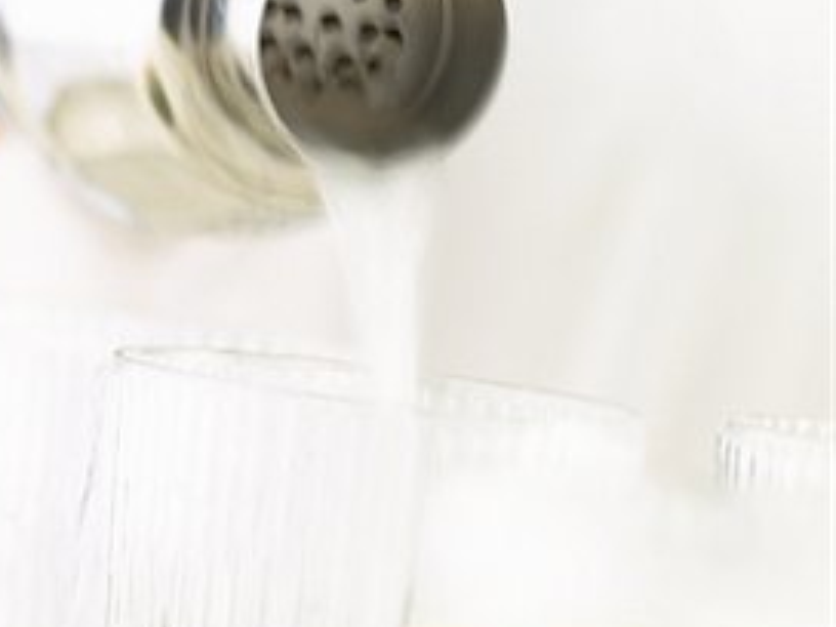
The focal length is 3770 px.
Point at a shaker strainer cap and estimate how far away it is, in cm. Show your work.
Pixel: (354, 23)
Edge pixels: (192, 1), (502, 50)
Size in pixels = sqrt((502 - 192)^2 + (50 - 1)^2) = 314 px
Actual size: about 5.2 cm
Depth = focal length * actual size / size in pixels = 3770 * 5.2 / 314 = 62.4 cm
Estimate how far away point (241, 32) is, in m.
0.599
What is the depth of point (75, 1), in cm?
62.8
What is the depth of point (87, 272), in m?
0.868
